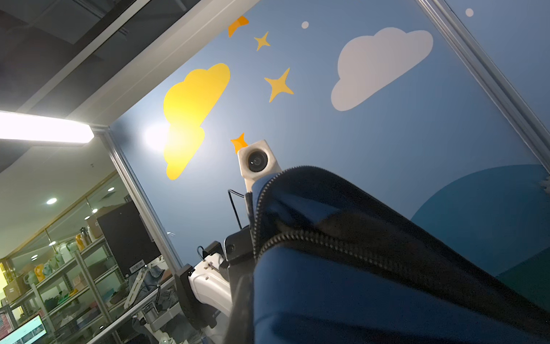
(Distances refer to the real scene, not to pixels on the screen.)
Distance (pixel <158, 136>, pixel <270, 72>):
42.7 cm
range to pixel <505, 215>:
70.8 cm
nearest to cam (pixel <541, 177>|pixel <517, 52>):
Pixel <517, 52>
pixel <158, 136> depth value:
79.5 cm
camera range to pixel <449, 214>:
72.3 cm
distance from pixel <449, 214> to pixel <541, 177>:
23.3 cm
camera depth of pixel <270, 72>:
74.7 cm
